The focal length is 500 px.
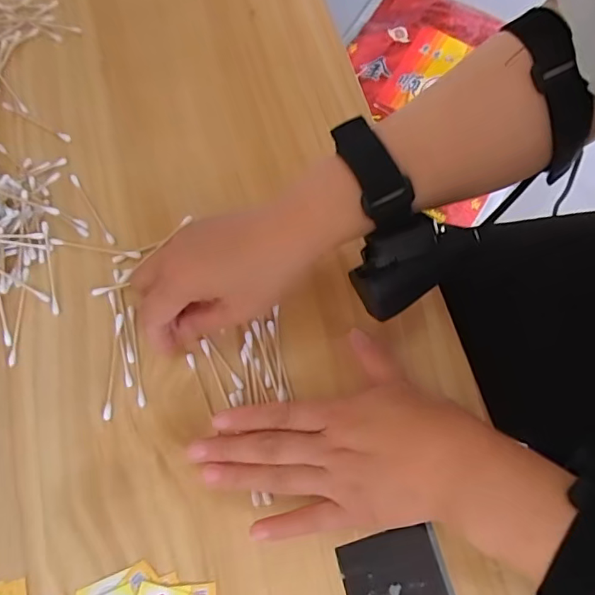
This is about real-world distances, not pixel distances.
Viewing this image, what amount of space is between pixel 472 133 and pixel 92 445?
295 millimetres

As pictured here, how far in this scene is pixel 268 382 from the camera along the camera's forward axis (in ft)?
1.09

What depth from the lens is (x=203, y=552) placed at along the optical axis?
30.1 cm

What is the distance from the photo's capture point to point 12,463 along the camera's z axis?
32.4 cm

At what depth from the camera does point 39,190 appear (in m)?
0.39

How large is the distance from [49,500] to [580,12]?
0.39 meters

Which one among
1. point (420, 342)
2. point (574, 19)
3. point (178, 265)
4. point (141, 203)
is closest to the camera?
point (574, 19)

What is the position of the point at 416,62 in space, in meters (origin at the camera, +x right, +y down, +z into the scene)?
(0.258, -0.507, 1.087)

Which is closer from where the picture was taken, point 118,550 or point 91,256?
point 118,550

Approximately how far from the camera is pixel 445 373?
340 millimetres

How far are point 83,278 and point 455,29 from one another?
107.4cm

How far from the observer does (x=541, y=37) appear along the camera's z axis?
0.826ft

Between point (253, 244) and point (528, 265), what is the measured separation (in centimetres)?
24.5

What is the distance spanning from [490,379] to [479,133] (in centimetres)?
21.0

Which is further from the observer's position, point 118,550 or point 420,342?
point 420,342

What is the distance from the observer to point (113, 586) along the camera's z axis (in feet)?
0.97

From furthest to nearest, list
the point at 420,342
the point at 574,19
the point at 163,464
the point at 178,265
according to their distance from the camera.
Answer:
the point at 420,342 → the point at 163,464 → the point at 178,265 → the point at 574,19

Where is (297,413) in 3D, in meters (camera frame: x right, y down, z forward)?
(0.000, 0.070, 0.303)

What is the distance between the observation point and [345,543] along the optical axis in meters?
0.30

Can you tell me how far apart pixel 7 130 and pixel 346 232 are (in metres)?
0.32

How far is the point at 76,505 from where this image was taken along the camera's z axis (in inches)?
12.32

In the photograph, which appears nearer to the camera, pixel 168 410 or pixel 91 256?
pixel 168 410

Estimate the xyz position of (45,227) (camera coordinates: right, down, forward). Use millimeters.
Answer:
(-188, -52, 375)
